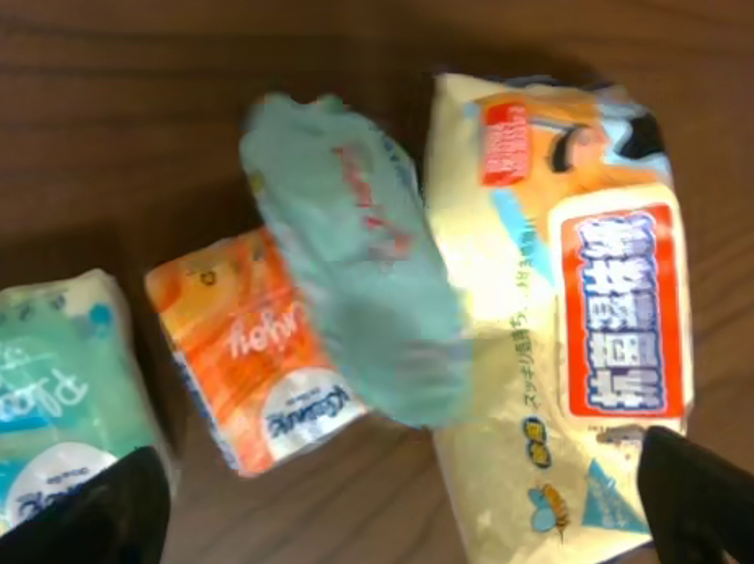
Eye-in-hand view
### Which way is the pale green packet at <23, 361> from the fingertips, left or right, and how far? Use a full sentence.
Lining my fingers up with the pale green packet at <23, 361> takes a sideways move of 10.0 cm left.

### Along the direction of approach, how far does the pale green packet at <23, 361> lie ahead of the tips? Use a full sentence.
Along where the gripper points, the separation between its tips and the pale green packet at <23, 361> is 5.0 cm.

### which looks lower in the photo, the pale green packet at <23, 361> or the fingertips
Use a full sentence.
The fingertips are lower in the photo.

